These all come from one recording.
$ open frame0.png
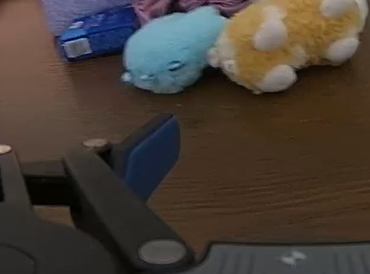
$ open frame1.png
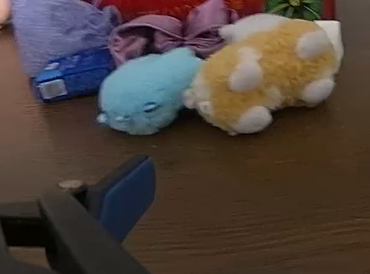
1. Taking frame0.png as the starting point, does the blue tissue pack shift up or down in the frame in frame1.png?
Down
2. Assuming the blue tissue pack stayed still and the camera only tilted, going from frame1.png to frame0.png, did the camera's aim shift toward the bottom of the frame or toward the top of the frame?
Toward the bottom of the frame
